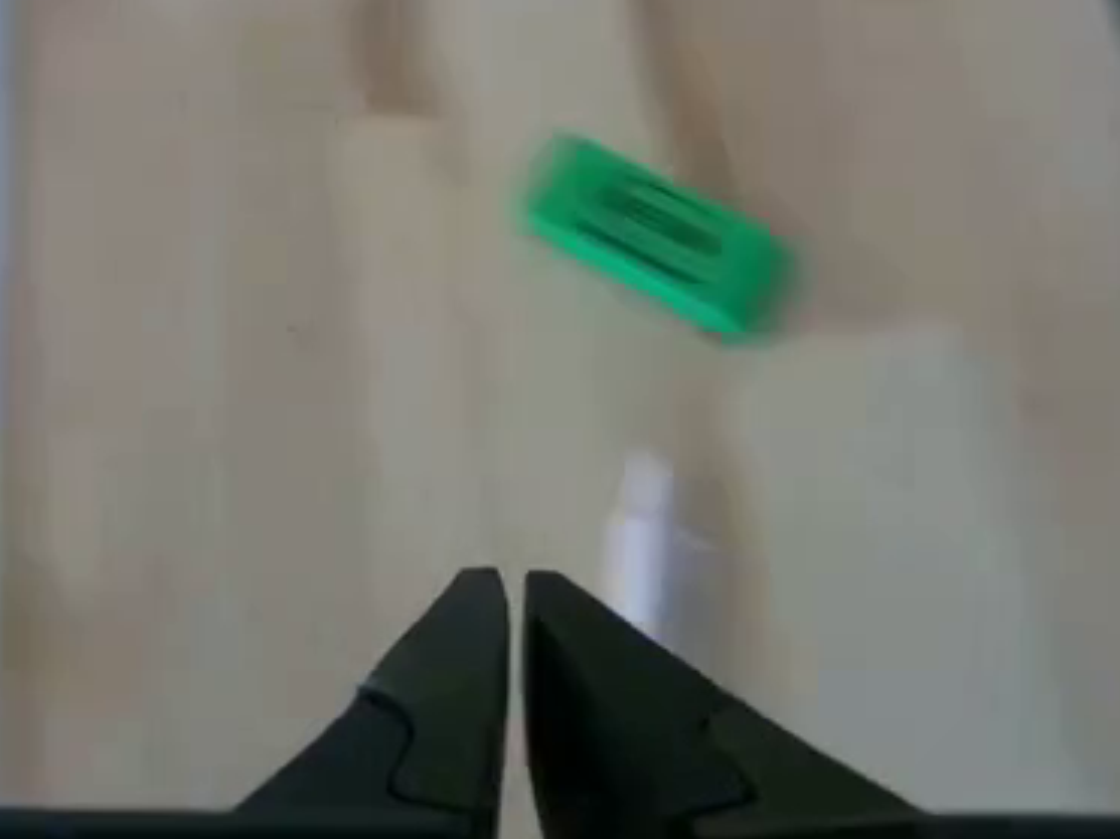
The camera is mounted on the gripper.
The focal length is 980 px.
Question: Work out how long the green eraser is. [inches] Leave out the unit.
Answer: 1.9

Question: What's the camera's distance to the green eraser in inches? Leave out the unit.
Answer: 6.5

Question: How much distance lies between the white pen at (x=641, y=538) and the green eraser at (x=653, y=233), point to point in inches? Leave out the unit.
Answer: 2.0

